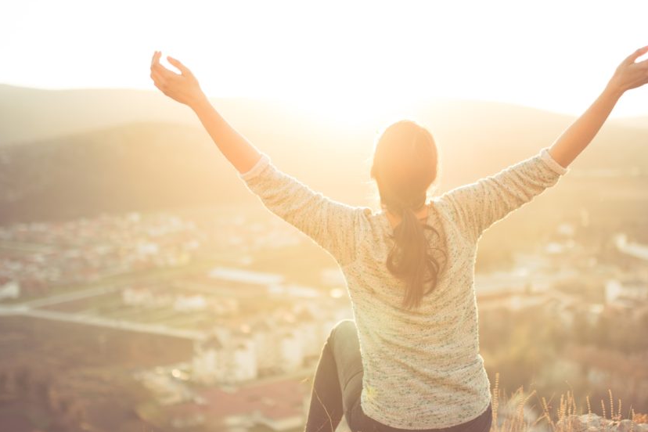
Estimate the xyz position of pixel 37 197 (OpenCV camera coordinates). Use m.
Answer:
(-22.11, -1.41, 47.37)

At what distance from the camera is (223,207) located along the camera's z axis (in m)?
51.4

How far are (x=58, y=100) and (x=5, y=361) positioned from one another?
61316 mm

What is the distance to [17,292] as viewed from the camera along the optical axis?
30007mm

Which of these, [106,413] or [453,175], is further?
[453,175]

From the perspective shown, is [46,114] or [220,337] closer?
[220,337]

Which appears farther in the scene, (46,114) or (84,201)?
(46,114)

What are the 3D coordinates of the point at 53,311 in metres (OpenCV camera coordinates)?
(-12.12, 4.27, 27.38)

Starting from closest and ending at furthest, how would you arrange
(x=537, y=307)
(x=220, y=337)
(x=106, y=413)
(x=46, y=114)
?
1. (x=106, y=413)
2. (x=220, y=337)
3. (x=537, y=307)
4. (x=46, y=114)

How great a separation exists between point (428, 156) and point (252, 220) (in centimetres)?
4638

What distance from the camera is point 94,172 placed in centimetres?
5281

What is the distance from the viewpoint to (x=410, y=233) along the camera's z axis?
1.81 m

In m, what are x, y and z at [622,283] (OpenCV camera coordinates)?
(13.70, 3.11, 27.54)

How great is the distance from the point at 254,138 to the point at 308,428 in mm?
50414

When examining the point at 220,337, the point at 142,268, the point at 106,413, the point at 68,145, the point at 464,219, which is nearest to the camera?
the point at 464,219

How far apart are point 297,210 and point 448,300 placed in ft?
1.83

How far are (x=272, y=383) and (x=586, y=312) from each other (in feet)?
39.1

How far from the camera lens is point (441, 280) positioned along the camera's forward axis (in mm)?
1892

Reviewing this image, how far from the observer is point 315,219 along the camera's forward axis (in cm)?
188

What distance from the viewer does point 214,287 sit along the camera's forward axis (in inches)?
1201

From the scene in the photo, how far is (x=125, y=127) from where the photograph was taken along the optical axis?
59.0 meters

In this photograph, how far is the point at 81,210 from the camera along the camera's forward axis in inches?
1883

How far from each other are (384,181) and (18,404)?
670 inches
